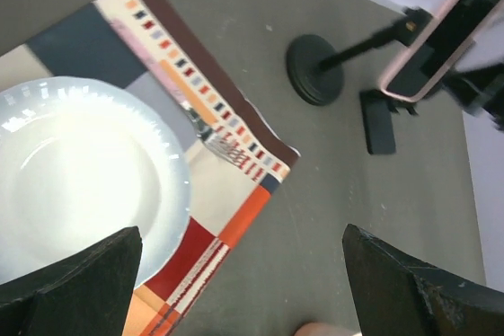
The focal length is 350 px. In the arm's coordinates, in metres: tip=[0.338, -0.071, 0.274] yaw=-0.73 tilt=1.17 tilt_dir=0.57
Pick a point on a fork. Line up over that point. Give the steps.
Fork: pixel (211, 139)
Going straight down, the gripper lands at: (114, 254)
Error right in the image ≈ 0.105 m
Error up in the image ≈ 0.142 m
Image right, in the arm's axes = (cos(yaw), sin(yaw)) = (cos(-0.73), sin(-0.73)) = (0.745, -0.667)
Image up, in the arm's axes = (-sin(yaw), cos(yaw)) = (0.667, 0.745)
Move = error right * image right + error up * image up = 0.105 * (0.745, -0.667) + 0.142 * (0.667, 0.745) = (0.173, 0.036) m
Target = tip + move = (0.338, -0.071) + (0.173, 0.036) = (0.511, -0.035) m
Distance to move = sqrt(0.173^2 + 0.036^2) = 0.177 m
Lined up already (within 0.02 m)? 0.177 >= 0.02, so no
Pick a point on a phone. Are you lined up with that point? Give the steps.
Phone: pixel (444, 32)
Going straight down, the gripper lands at: (114, 254)
Error right in the image ≈ 0.281 m
Error up in the image ≈ 0.232 m
Image right, in the arm's axes = (cos(yaw), sin(yaw)) = (cos(-0.73), sin(-0.73)) = (0.745, -0.667)
Image up, in the arm's axes = (-sin(yaw), cos(yaw)) = (0.667, 0.745)
Move = error right * image right + error up * image up = 0.281 * (0.745, -0.667) + 0.232 * (0.667, 0.745) = (0.364, -0.015) m
Target = tip + move = (0.338, -0.071) + (0.364, -0.015) = (0.702, -0.086) m
Distance to move = sqrt(0.364^2 + (-0.015)^2) = 0.364 m
Lined up (within 0.02 m)? 0.364 >= 0.02, so no
